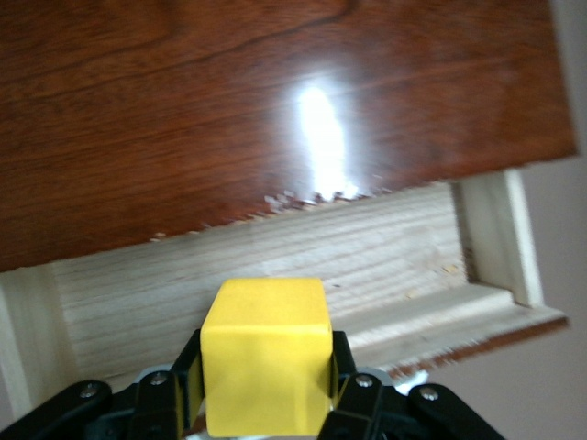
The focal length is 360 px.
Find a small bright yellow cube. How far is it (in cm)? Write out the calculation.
Location: (266, 353)
Edges: (200, 359), (336, 354)
Size in the image = sqrt((336 - 200)^2 + (359 - 354)^2) = 136 px
True size ≈ 5.1 cm
Depth = focal length * true size / size in the image = 360 * 5.1 / 136 = 13.5 cm
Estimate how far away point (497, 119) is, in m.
0.19
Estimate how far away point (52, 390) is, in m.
0.20
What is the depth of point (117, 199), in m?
0.16
